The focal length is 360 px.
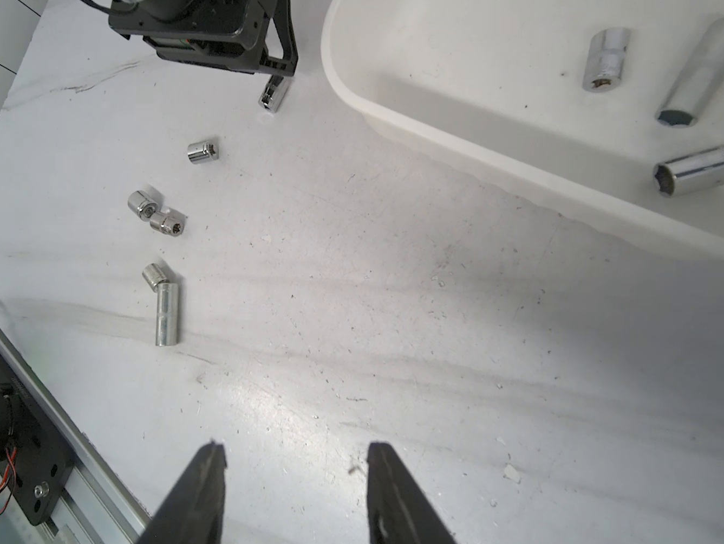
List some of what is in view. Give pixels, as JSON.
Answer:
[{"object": "storage box", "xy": [436, 115]}]

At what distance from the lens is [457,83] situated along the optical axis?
251 millimetres

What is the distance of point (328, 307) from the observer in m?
0.257

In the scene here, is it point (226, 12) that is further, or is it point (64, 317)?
point (64, 317)

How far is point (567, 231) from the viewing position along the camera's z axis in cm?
22.9

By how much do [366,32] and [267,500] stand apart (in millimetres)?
305

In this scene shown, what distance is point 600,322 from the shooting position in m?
0.221

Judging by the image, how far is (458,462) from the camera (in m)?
0.228

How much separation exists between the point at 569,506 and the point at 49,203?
19.88 inches

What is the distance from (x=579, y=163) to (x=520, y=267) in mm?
62

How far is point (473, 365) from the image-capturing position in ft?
0.762

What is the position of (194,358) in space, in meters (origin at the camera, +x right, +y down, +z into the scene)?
(-0.137, 0.065, 0.279)

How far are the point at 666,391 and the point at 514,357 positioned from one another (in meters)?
0.065

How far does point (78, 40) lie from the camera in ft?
1.213

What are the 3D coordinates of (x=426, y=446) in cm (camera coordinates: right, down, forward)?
(3.6, 9.7, 23.3)

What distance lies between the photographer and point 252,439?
0.260 m

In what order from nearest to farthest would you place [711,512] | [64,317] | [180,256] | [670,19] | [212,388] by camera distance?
[711,512], [670,19], [212,388], [180,256], [64,317]

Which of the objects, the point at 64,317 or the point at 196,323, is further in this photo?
the point at 64,317
